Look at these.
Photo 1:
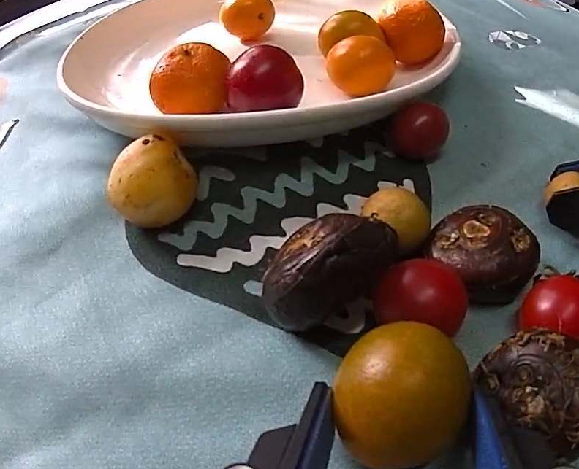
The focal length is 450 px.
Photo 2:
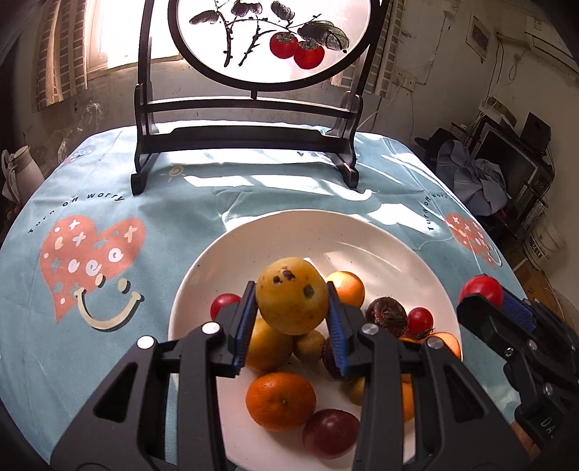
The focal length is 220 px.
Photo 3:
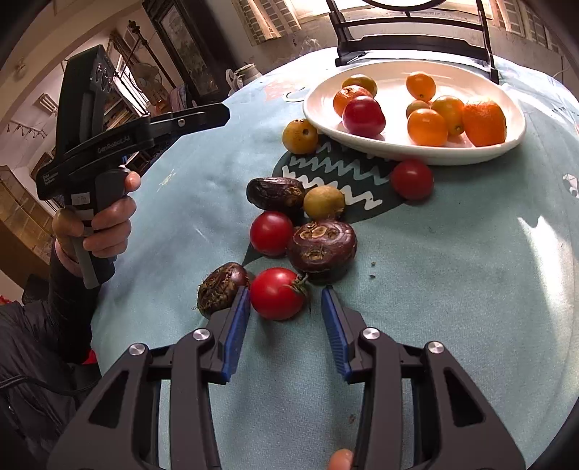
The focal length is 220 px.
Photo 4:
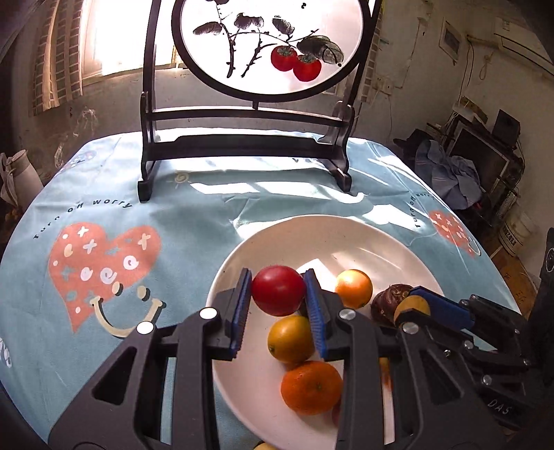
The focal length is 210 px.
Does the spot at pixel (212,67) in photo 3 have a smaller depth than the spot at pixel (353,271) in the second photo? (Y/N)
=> N
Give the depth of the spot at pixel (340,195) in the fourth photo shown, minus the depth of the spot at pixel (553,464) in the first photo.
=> 28.9 cm
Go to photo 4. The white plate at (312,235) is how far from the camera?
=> 24.2 cm
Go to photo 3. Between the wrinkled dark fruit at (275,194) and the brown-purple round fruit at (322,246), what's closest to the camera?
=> the brown-purple round fruit
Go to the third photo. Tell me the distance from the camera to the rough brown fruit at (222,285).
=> 12.3 cm
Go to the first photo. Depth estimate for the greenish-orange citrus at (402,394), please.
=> 9.9 cm
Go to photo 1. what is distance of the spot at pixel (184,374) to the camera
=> 14.1 cm
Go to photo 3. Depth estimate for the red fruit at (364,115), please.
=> 16.0 cm
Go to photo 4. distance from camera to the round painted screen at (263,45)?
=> 23.5 cm
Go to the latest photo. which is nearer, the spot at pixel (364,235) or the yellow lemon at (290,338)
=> the yellow lemon at (290,338)
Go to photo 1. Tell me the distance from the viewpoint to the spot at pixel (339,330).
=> 15.1 cm
